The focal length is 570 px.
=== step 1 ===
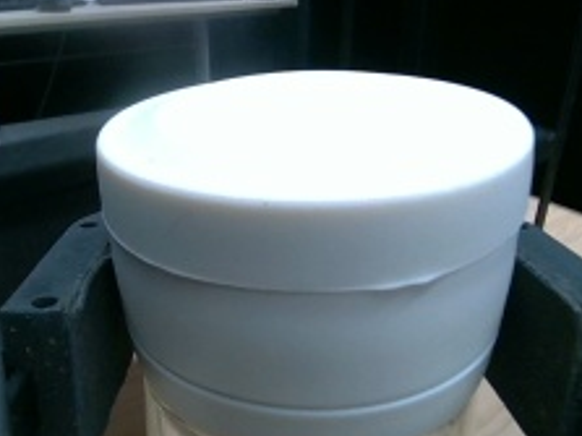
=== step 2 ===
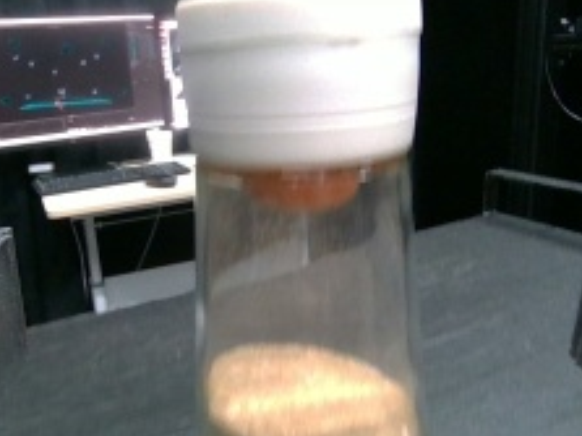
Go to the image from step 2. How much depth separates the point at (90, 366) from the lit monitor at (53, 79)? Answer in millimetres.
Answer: about 1418 millimeters
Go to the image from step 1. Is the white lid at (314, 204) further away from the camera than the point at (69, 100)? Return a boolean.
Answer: false
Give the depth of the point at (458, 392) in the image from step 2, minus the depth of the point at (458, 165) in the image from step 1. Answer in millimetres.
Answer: 152 millimeters
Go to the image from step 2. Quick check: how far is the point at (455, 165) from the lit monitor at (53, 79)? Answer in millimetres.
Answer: about 1185 millimeters
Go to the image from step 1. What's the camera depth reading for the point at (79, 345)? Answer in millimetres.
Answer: about 71 millimeters
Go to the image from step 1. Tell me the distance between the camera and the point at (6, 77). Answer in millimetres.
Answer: about 1632 millimeters
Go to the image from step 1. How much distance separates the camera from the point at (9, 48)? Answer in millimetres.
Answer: about 1611 millimeters
